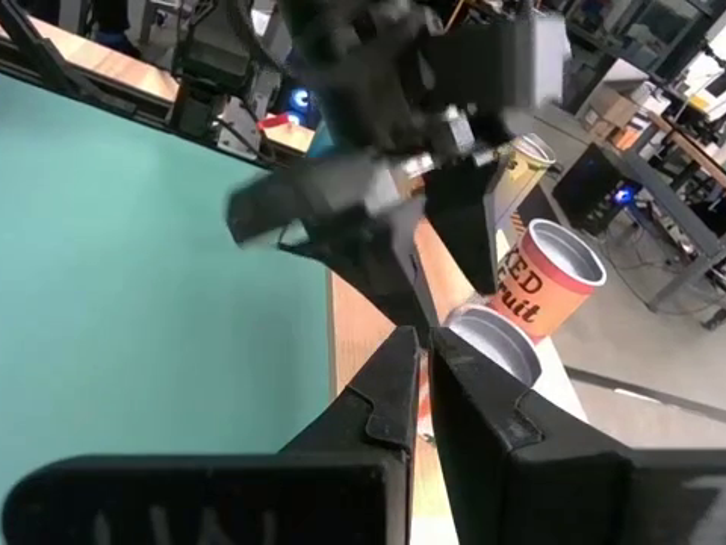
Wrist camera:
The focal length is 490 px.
camera to the spot at <598, 123> distance pls
approx. 4.61 meters
What is the depth value of the spot at <611, 88>?
approx. 4.54 meters
Depth order question: does the spot at <214, 129> come after the spot at <720, 445> going away from the camera? True or false?
false
Depth to the spot at <602, 391>, please.
approx. 2.12 meters
